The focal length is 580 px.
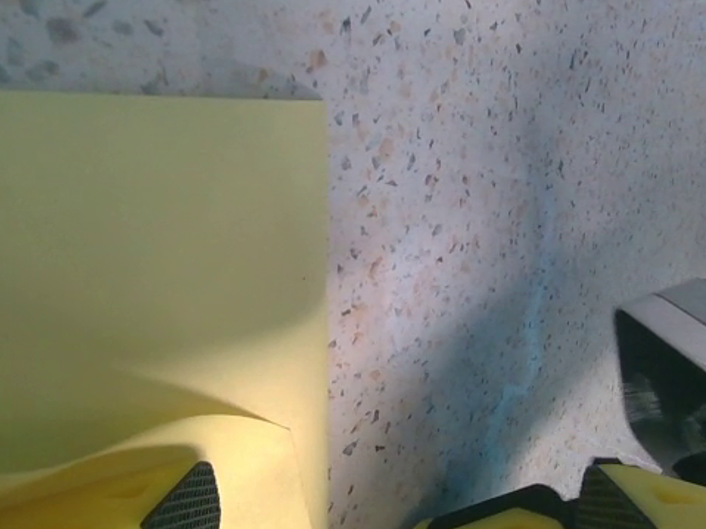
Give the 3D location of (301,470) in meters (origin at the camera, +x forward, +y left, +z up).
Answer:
(0.118, 0.010, -0.043)

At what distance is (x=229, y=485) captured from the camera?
10.2 cm

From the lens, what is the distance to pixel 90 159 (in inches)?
2.94

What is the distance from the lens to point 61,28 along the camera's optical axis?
6.9 cm

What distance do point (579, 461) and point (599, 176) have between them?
15.4cm

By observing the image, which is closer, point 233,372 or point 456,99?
point 233,372

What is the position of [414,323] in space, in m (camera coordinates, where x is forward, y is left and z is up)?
(0.139, -0.015, -0.014)

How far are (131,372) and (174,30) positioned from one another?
0.159 ft

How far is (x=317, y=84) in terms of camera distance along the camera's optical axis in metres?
0.099

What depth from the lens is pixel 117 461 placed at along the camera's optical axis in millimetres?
85

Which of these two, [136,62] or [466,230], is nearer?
[136,62]

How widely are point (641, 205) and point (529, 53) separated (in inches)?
5.61

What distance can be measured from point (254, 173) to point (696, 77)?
0.905 feet

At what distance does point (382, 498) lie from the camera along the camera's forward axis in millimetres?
147

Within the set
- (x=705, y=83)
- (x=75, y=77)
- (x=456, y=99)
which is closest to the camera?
(x=75, y=77)

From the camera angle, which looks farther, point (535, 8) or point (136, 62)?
point (535, 8)

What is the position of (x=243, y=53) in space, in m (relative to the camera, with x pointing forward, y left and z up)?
(0.087, 0.016, 0.031)

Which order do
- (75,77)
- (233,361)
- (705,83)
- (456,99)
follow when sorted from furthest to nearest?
(705,83), (456,99), (233,361), (75,77)

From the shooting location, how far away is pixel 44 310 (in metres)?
0.075

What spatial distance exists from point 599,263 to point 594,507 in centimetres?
16.4

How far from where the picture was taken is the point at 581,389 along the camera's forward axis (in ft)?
0.836

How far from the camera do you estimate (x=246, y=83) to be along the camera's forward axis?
0.089 m

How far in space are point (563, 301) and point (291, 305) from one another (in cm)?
13.8
